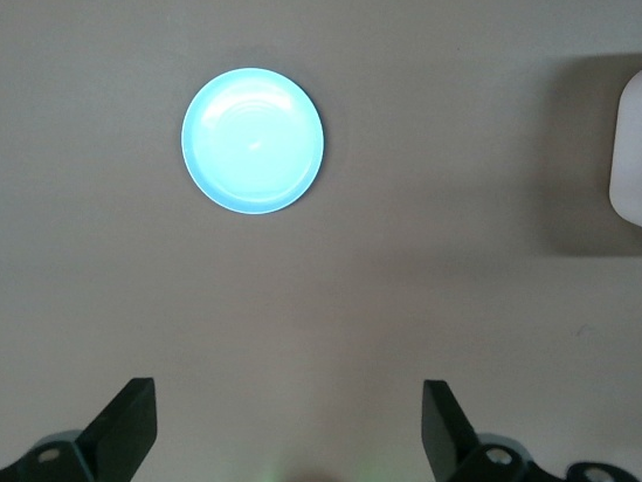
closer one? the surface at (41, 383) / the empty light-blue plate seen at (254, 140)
the empty light-blue plate seen at (254, 140)
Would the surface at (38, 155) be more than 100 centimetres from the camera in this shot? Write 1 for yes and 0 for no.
0
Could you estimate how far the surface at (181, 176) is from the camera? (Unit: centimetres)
61.3 centimetres
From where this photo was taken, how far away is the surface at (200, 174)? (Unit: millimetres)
601 millimetres
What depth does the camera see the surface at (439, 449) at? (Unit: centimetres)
13.1 centimetres
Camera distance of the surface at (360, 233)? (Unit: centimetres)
62.0 centimetres
